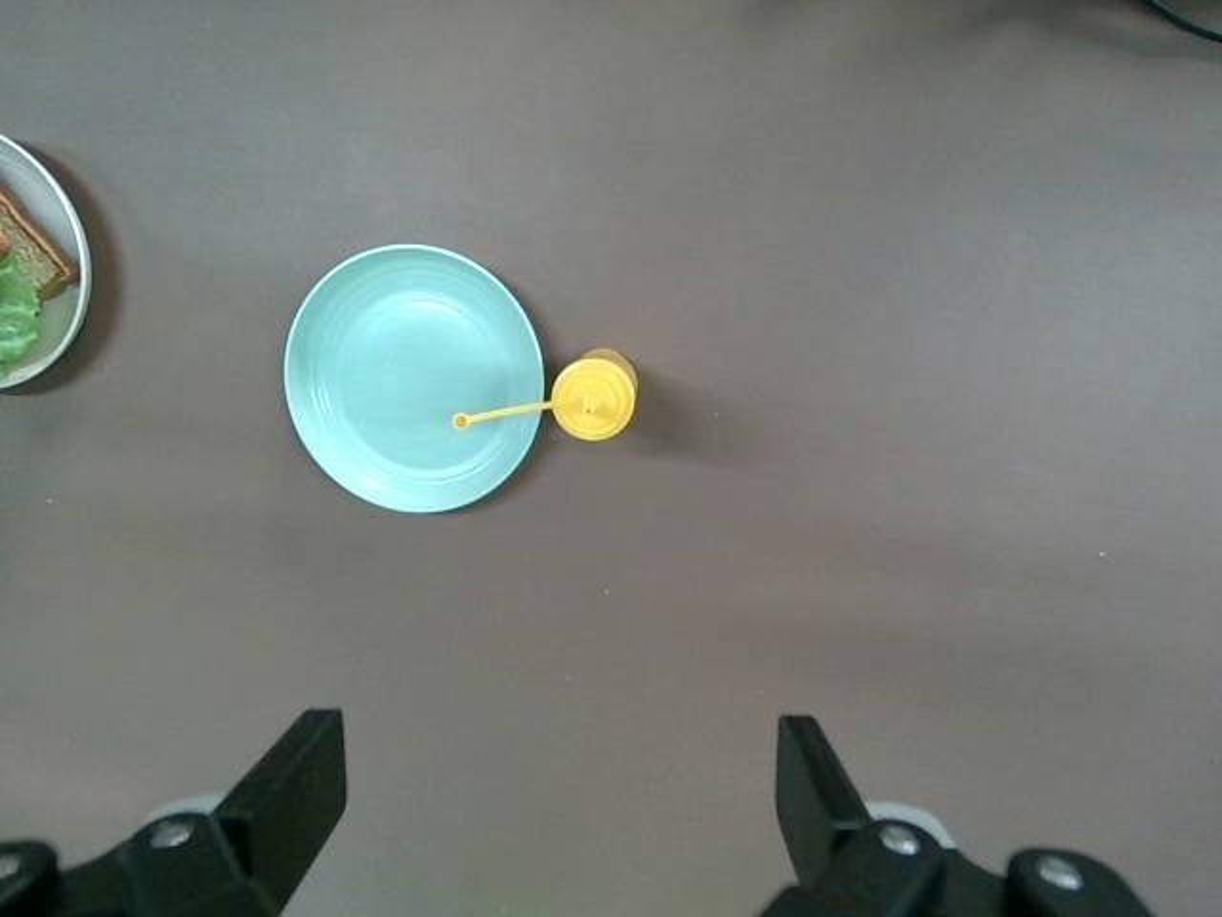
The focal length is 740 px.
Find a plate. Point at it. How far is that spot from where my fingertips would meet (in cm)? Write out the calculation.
Where the fingertips would meet: pixel (567, 731), depth ~ 16.4 cm
Plate: pixel (409, 335), depth ~ 56.3 cm
Forward = object depth - fingertip depth = 56.3 - 16.4 = 39.9 cm
Right of the fingertips ~ -14.7 cm
Down from the fingertips ~ -15.6 cm
Distance = sqrt(forward**2 + right**2 + down**2) = sqrt(39.9**2 + (-14.7)**2 + (-15.6)**2) = 45.3 cm
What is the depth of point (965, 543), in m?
0.564
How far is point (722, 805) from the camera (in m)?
0.620
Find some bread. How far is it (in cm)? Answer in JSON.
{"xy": [48, 268], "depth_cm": 55.9}
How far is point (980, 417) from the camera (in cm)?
54.6
